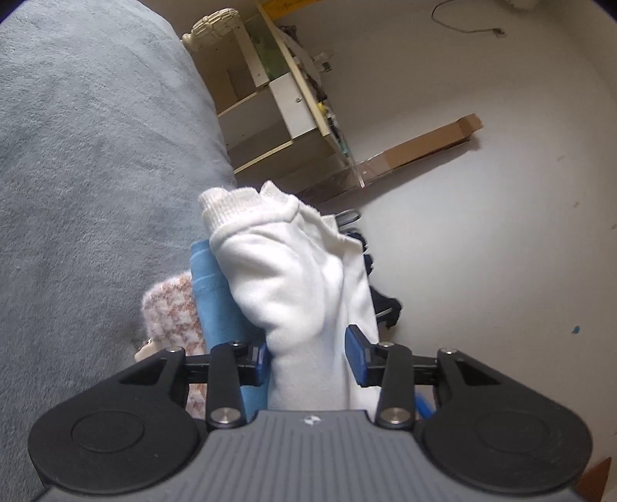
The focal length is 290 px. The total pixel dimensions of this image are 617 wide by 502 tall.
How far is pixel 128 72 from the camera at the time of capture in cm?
27.3

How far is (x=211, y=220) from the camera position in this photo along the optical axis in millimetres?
144

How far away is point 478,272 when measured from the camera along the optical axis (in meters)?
1.110

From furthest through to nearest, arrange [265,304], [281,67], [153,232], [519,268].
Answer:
[519,268]
[281,67]
[153,232]
[265,304]

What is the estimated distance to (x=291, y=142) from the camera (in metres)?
0.908

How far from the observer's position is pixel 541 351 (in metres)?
1.019

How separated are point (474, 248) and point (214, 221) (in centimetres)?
124.4

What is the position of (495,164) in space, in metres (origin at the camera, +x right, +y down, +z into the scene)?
(0.876, -0.469, 1.096)

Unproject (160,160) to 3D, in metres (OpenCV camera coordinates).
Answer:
(-0.188, -0.130, 0.312)

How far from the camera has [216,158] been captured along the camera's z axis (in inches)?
18.77

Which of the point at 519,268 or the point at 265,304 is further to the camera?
the point at 519,268

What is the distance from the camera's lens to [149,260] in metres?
0.252

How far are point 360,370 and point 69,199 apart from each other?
25.0 cm

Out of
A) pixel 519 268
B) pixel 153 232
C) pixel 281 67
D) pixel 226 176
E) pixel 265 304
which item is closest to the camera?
pixel 265 304

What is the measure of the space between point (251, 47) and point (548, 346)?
192.4cm

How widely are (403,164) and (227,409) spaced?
124.2 cm

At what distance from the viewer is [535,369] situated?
3.356ft

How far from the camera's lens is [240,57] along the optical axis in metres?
0.999

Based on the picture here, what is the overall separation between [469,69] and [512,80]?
0.270 meters

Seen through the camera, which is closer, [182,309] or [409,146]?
[182,309]

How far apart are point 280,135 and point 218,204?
1.006 meters

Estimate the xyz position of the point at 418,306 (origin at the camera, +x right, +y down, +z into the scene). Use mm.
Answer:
(462, 180, 1163)

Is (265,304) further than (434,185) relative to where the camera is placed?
No
